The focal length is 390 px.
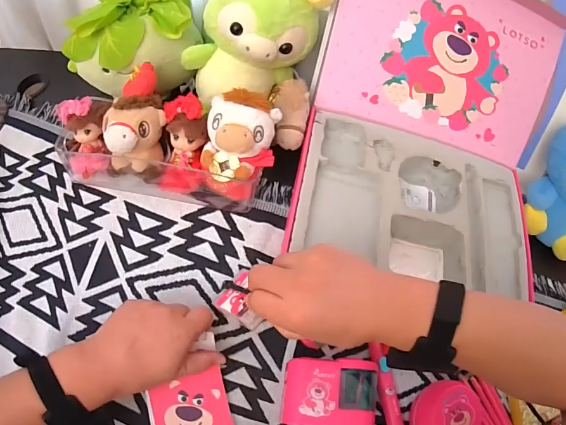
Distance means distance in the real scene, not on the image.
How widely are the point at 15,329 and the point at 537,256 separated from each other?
0.73m

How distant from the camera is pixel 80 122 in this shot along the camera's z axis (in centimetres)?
42.9

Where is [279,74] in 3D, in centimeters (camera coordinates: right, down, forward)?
(-0.5, -19.3, 52.2)

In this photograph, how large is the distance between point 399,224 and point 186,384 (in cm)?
31.3

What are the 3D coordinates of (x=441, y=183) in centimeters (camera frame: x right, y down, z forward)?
(22.1, -4.3, 51.5)

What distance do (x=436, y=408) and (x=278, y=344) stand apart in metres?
0.19

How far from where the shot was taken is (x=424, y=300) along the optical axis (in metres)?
0.29

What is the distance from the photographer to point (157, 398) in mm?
347

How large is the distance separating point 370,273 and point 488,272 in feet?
0.71

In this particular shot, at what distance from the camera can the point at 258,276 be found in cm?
33.3

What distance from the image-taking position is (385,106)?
1.619 ft

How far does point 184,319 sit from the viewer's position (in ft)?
1.13

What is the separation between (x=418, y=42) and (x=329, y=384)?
0.41 metres

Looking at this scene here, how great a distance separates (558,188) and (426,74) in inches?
10.04

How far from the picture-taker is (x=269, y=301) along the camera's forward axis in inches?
12.22

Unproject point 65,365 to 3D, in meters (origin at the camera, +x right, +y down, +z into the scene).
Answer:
(-0.180, 0.124, 0.269)

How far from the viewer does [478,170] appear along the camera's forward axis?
1.633 ft

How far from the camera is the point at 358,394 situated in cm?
35.9
